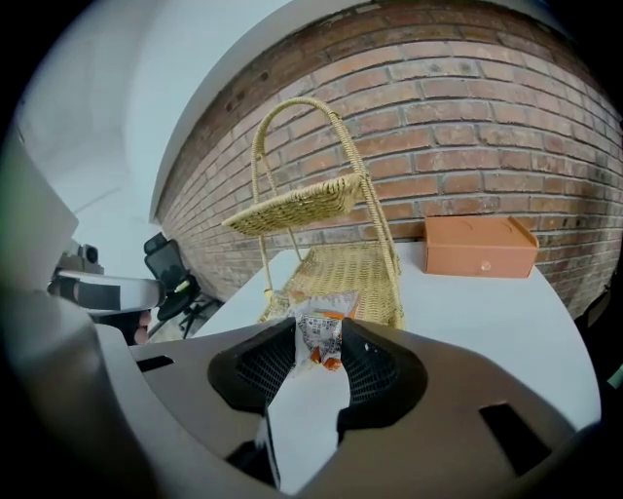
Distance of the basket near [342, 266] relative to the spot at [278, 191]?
Roughly 344 mm.
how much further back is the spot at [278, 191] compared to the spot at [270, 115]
Roughly 335 mm.
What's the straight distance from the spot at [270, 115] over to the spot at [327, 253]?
Roughly 321 mm.
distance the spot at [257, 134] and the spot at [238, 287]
Roughly 1164 mm.
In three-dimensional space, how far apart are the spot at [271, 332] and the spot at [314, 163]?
Roughly 434 mm.
